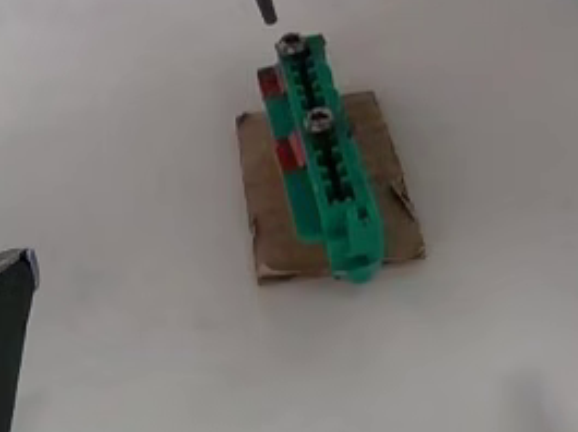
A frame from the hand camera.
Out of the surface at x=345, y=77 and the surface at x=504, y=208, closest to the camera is the surface at x=504, y=208.
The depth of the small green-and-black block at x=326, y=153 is 13.9 centimetres.
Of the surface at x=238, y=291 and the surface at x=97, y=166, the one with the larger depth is the surface at x=97, y=166.
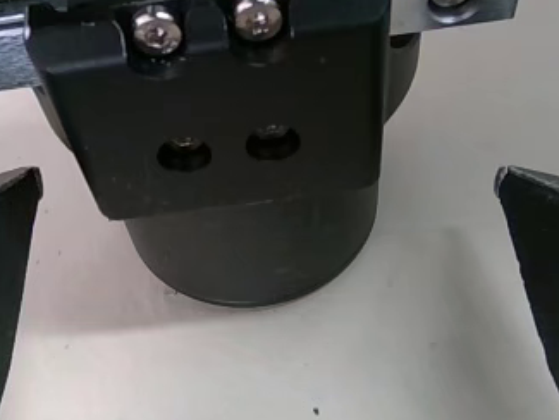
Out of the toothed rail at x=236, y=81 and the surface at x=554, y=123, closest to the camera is the toothed rail at x=236, y=81.
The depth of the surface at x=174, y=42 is 6.3 centimetres.
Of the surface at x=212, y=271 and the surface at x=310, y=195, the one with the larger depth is the surface at x=212, y=271.
